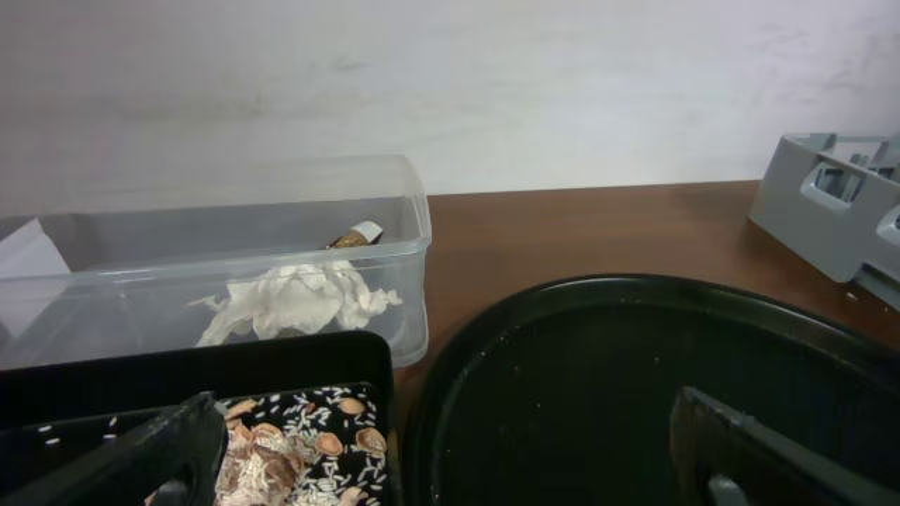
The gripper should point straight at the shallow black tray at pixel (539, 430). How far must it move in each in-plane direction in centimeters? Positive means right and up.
(+5.8, -16.1)

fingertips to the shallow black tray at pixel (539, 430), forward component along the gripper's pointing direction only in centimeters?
14.4

